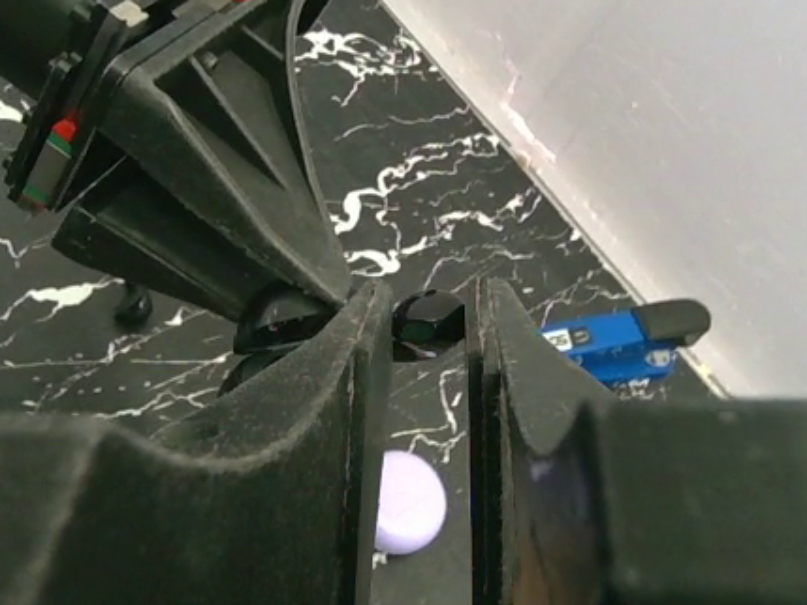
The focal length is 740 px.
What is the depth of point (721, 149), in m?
0.544
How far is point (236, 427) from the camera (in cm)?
7.3
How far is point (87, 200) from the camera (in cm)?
21.1
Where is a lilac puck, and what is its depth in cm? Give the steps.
Pixel: (409, 496)
Edges: (407, 553), (417, 458)
Size in pixels = sqrt((417 - 407)**2 + (553 - 458)**2) = 96 px
True size ~ 4.5 cm
Depth = focal length * true size / size in pixels = 740 * 4.5 / 96 = 34.7 cm
